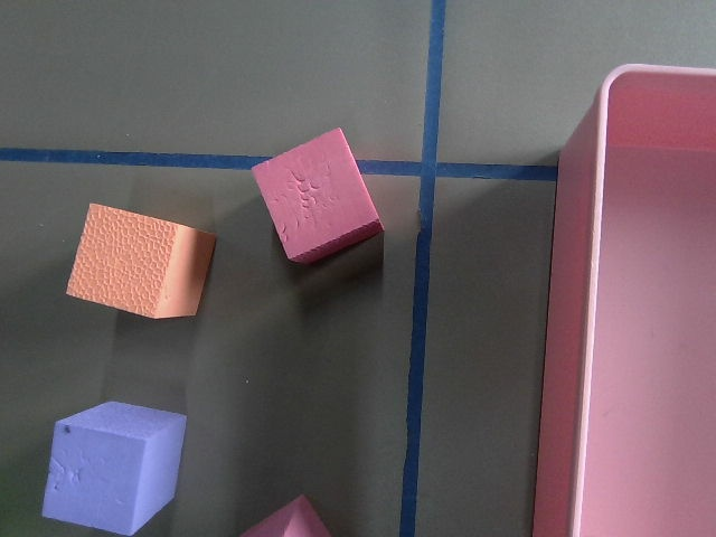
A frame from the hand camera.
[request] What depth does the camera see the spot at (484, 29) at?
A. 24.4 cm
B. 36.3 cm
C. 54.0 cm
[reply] B. 36.3 cm
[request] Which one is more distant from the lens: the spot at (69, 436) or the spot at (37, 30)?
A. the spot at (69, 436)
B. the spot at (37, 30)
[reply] B. the spot at (37, 30)
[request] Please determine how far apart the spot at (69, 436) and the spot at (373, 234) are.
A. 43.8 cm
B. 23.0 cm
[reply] B. 23.0 cm
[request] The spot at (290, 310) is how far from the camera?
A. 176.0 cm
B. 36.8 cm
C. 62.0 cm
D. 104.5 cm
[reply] B. 36.8 cm
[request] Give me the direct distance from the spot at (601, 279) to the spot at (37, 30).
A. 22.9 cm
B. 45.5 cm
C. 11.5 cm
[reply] B. 45.5 cm
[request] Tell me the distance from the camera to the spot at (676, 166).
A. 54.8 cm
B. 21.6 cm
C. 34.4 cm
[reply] C. 34.4 cm
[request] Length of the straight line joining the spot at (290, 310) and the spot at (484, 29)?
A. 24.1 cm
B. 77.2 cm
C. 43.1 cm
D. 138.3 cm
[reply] A. 24.1 cm
